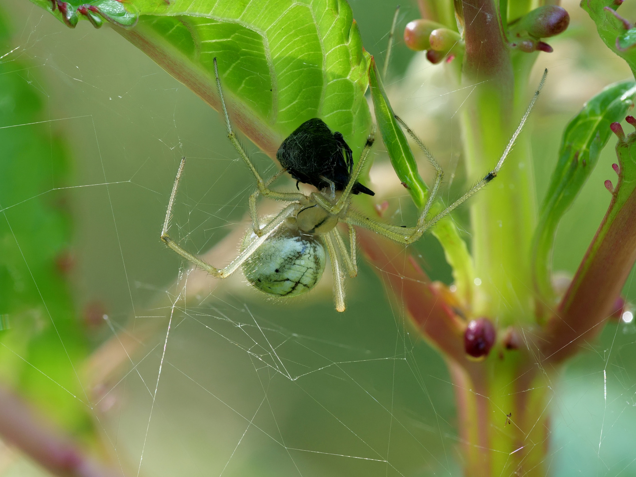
Query: How far is the point at (x=297, y=43) from where the picture was taken?
Result: Depth: 2.7 centimetres.
Query: How far is the spider @ (x=316, y=213) from me, looking through this camera?
Result: I'd say 4.0 centimetres.
Query: Quick one: depth of the point at (x=58, y=74)?
Result: Its depth is about 3.9 centimetres.
Query: What's the distance from my viewpoint to the point at (x=497, y=332)?
Result: Its depth is about 3.0 centimetres.
Query: Tell me the distance from the viewpoint to the point at (x=288, y=27).
Result: It's roughly 2.6 centimetres from the lens.
Query: Calculate the distance from the spider @ (x=316, y=213) to the point at (x=497, y=332).
Result: 1.4 centimetres
